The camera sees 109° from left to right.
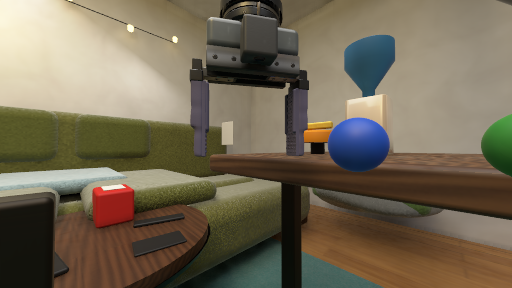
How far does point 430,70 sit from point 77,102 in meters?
3.518

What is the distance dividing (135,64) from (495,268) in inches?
145.26

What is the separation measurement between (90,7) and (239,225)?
8.731 feet

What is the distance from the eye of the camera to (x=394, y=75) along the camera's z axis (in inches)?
79.64

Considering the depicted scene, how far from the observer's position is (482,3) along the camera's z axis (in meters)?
1.598

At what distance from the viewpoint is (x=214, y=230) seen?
3.291 feet

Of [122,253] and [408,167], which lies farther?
[122,253]

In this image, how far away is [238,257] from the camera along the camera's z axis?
134.8 centimetres

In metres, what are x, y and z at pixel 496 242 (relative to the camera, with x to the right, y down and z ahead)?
(1.973, 0.808, 1.528)

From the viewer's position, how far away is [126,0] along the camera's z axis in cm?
218.3

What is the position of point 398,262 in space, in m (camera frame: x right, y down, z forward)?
(1.014, 0.844, 1.326)

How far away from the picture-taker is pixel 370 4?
2.195m

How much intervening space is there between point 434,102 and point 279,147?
1922 mm

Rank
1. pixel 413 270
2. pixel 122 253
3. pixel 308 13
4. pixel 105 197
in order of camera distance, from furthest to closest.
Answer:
pixel 308 13, pixel 413 270, pixel 105 197, pixel 122 253

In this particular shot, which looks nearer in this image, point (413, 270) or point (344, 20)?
point (413, 270)

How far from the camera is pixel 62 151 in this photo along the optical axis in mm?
1532

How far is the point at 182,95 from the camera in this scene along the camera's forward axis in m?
2.644

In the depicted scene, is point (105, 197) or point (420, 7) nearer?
point (105, 197)

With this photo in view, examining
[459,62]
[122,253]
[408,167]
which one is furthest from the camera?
[459,62]

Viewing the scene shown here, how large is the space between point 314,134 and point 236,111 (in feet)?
9.813

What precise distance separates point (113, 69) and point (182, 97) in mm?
804

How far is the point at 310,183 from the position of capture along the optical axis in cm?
25.6

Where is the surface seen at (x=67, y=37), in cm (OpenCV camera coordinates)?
(-185.3, -104.7, 183.1)
